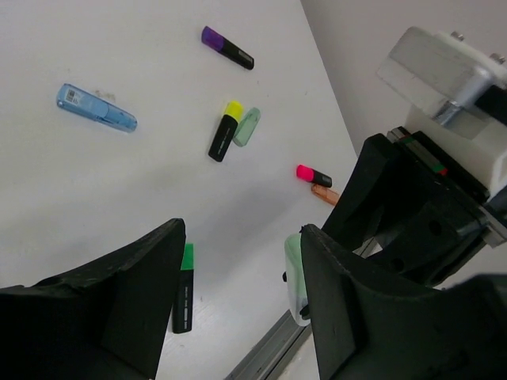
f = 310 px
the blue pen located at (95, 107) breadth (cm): 2.6
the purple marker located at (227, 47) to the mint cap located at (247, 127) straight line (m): 0.133
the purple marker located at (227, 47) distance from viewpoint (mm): 501
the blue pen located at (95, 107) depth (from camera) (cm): 33.8
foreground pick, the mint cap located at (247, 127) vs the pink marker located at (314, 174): mint cap
